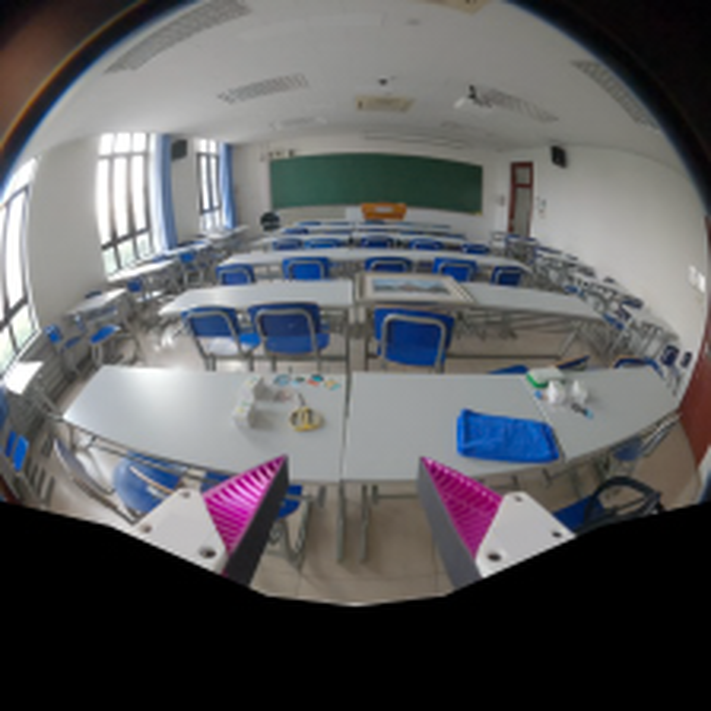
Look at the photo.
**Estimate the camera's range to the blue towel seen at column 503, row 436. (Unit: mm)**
~640 mm

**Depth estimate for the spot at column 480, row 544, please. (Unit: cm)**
~6.9 cm

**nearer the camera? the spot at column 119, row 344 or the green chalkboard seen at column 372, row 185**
The spot at column 119, row 344

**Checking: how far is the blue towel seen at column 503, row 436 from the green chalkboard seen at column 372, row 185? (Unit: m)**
~7.093 m

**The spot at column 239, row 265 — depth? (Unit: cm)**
~218.8 cm

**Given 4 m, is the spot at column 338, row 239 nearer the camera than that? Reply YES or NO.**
YES

